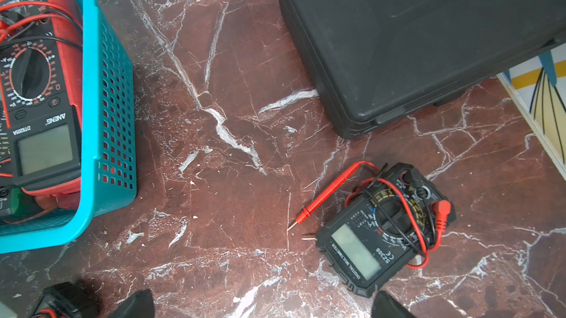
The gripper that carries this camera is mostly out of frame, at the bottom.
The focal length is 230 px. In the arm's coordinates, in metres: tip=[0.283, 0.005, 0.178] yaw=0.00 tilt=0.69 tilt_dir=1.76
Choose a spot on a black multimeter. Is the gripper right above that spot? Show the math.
Black multimeter: pixel (362, 244)
Spot straight below the gripper: (283, 253)
Offset right in the picture ~ 0.074 m
Offset up in the picture ~ 0.014 m
Picture right, in the arm's axes = (cos(yaw), sin(yaw)) = (cos(0.00), sin(0.00)) = (1.000, 0.000)
Picture up, in the arm's axes = (-sin(yaw), cos(yaw)) = (0.000, 1.000)
Move = offset right * picture right + offset up * picture up = 0.074 * (1.000, 0.000) + 0.014 * (0.000, 1.000) = (0.074, 0.014) m
Goal = tip + move = (0.283, 0.005) + (0.074, 0.014) = (0.357, 0.019) m
Length of the move = sqrt(0.074**2 + 0.014**2) = 0.075 m
Lined up (within 0.02 m)? 0.075 >= 0.02, so no
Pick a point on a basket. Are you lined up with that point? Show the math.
Basket: pixel (108, 187)
Spot straight below the gripper: (283, 253)
Offset right in the picture ~ -0.167 m
Offset up in the picture ~ 0.062 m
Picture right, in the arm's axes = (cos(yaw), sin(yaw)) = (cos(0.00), sin(0.00)) = (1.000, 0.000)
Picture up, in the arm's axes = (-sin(yaw), cos(yaw)) = (0.000, 1.000)
Move = offset right * picture right + offset up * picture up = -0.167 * (1.000, 0.000) + 0.062 * (0.000, 1.000) = (-0.167, 0.062) m
Goal = tip + move = (0.283, 0.005) + (-0.167, 0.062) = (0.116, 0.067) m
Length of the move = sqrt((-0.167)**2 + 0.062**2) = 0.178 m
Lined up (within 0.02 m)? 0.178 >= 0.02, so no
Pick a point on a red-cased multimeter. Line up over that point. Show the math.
Red-cased multimeter: pixel (38, 67)
Spot straight below the gripper: (283, 253)
Offset right in the picture ~ -0.227 m
Offset up in the picture ~ 0.167 m
Picture right, in the arm's axes = (cos(yaw), sin(yaw)) = (cos(0.00), sin(0.00)) = (1.000, 0.000)
Picture up, in the arm's axes = (-sin(yaw), cos(yaw)) = (0.000, 1.000)
Move = offset right * picture right + offset up * picture up = -0.227 * (1.000, 0.000) + 0.167 * (0.000, 1.000) = (-0.227, 0.167) m
Goal = tip + move = (0.283, 0.005) + (-0.227, 0.167) = (0.056, 0.172) m
Length of the move = sqrt((-0.227)**2 + 0.167**2) = 0.282 m
Lined up before moving (within 0.02 m)? 0.282 >= 0.02, so no
